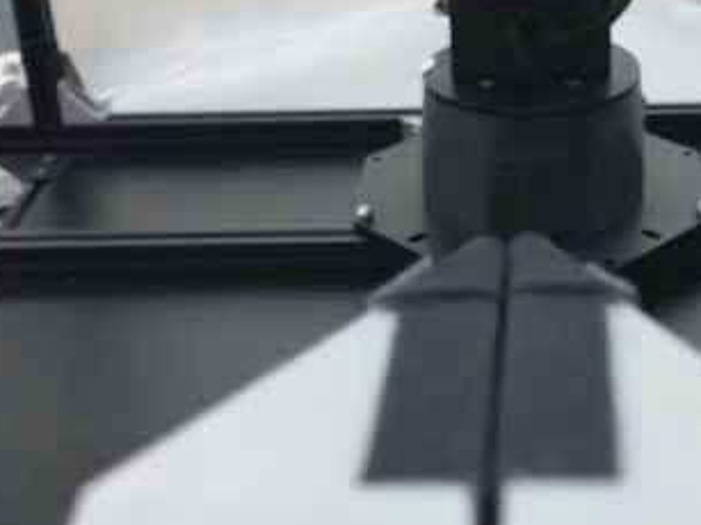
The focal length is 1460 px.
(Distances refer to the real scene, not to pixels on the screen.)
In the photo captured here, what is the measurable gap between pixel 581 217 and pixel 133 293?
9.85 inches

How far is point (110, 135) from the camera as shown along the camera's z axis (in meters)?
0.991

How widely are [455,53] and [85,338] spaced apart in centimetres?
24.5

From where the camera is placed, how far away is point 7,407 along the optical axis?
0.724 meters

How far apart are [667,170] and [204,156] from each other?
31.0cm

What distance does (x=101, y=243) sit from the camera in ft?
2.762

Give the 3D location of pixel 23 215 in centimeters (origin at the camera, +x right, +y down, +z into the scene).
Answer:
(-19.8, -2.8, 91.1)

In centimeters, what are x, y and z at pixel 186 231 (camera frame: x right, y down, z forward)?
(-9.3, -1.7, 84.4)

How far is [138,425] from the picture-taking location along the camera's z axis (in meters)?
0.700

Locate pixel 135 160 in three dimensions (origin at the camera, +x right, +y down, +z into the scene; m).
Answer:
(-0.139, -0.066, 0.970)

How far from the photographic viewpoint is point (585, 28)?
75.9cm

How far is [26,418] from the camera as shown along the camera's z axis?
71.4cm

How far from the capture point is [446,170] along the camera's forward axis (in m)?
0.787

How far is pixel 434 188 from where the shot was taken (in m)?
0.801

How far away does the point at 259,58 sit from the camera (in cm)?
109.5
